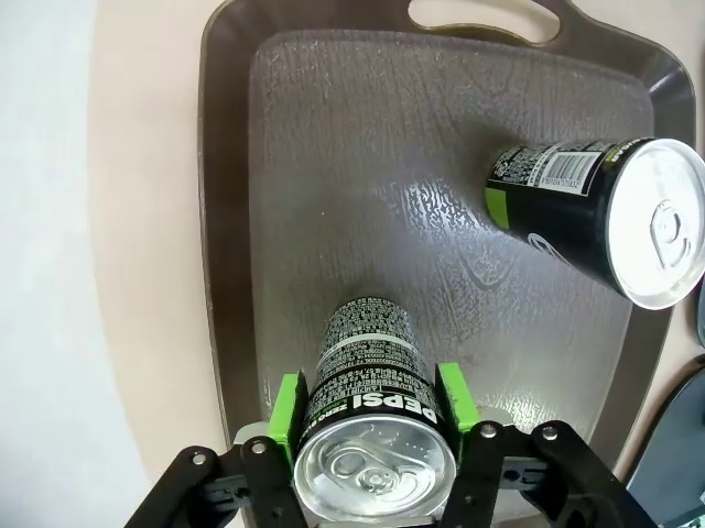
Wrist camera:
Q1. Estimate the camera's range to the surface at <641, 132>.
A1. I'd estimate 19.3 centimeters.

Q2. What's the camera's distance to the surface at <323, 62>?
A2. That's 18.7 centimeters.

Q3. From where this photo was taken, how far away is the surface at <307, 471>?
A3. Approximately 10.8 centimeters.

Q4. Compute the depth of the surface at <94, 208> in camera coordinates.
A4. 20.9 centimeters or so.

Q5. Is the surface at <474, 184> in excess of 40 centimeters from the lens?
A5. No

Q6. Report the depth value at the surface at <492, 305>.
A6. Maybe 22.4 centimeters.

Q7. Length of the straight line joining the surface at <323, 62> and the surface at <94, 208>?
A7. About 16.2 centimeters, straight-line.

